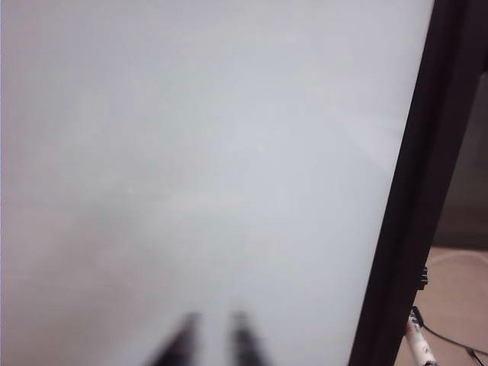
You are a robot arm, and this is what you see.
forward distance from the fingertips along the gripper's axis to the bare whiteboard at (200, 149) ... 189 mm
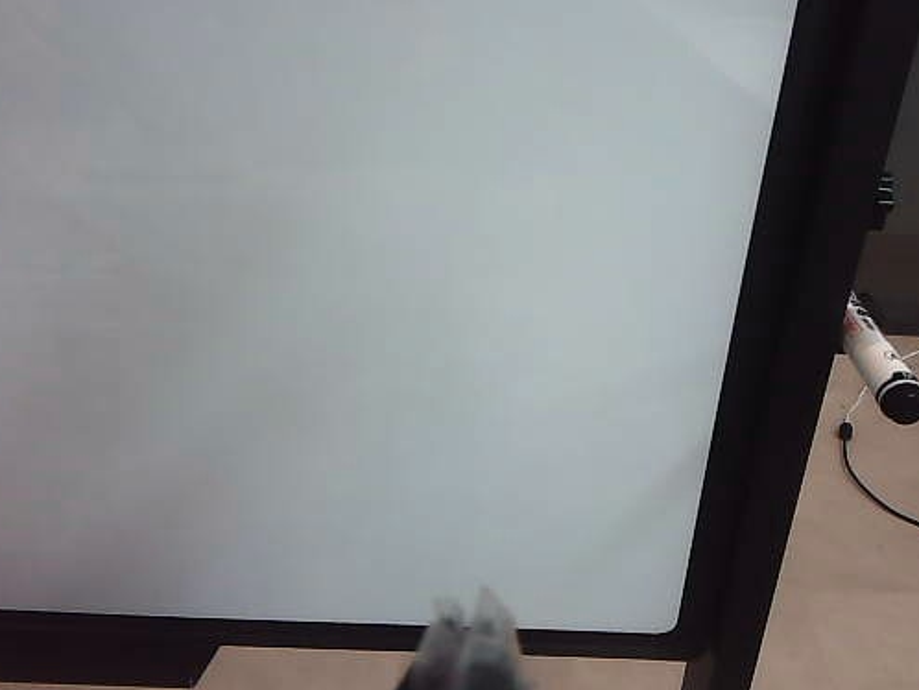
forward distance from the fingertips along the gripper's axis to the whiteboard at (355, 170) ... 217 mm
